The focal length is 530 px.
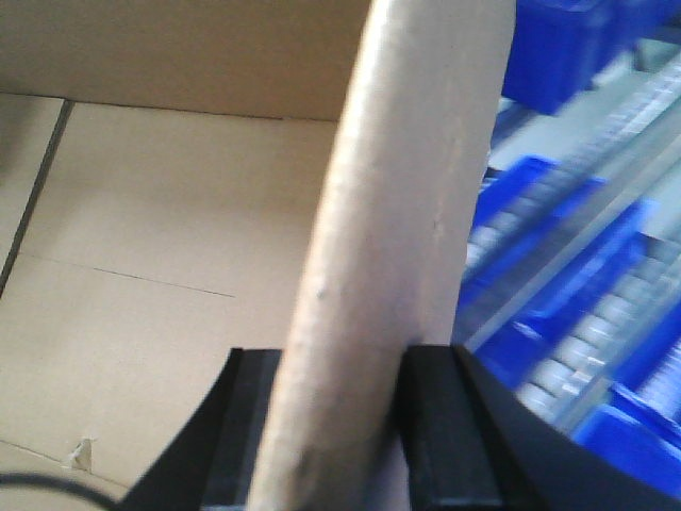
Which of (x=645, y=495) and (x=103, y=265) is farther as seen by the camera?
(x=103, y=265)

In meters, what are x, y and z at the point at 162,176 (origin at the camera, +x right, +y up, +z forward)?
(-0.126, 0.044, 0.373)

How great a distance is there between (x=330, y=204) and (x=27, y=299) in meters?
0.383

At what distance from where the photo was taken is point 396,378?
101 mm

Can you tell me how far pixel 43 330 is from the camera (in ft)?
1.245

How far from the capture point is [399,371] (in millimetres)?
102

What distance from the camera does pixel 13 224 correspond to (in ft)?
1.373

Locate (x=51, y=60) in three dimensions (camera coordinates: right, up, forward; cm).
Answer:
(-19.2, 11.9, 35.3)

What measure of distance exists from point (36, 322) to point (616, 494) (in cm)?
40.9

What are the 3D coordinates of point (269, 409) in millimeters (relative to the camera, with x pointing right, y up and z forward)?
(-12, -28, 87)

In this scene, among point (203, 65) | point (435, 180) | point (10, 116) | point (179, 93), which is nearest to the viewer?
point (435, 180)

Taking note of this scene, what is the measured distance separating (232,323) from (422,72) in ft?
0.851

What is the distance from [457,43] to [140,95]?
1.003ft

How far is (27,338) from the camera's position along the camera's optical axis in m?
0.383

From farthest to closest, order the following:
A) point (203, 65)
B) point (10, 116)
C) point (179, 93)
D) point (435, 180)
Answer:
point (10, 116), point (179, 93), point (203, 65), point (435, 180)

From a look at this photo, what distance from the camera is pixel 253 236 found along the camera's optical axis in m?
0.347

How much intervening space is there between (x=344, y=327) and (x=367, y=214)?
1.9cm

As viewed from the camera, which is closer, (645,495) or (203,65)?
(645,495)

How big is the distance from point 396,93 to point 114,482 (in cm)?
33.7

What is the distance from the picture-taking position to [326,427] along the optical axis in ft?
0.258

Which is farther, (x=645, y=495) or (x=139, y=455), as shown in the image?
(x=139, y=455)

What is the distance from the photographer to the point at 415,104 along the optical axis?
0.327 feet

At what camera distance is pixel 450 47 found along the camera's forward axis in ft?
0.394
